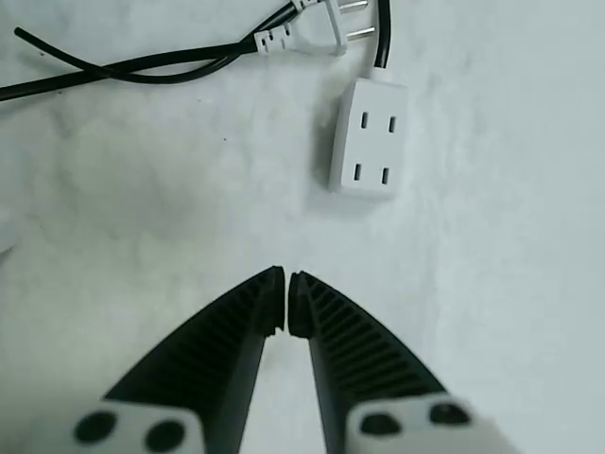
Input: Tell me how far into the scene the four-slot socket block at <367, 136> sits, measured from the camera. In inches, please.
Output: 7.0 inches
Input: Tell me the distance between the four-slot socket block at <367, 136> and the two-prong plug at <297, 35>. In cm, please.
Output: 5.4 centimeters
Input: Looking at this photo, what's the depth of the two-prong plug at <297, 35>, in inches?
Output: 7.3 inches
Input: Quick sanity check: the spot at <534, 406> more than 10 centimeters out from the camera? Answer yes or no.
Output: yes
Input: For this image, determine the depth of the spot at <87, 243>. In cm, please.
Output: 19.0 centimeters
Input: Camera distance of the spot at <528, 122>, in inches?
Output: 8.1 inches
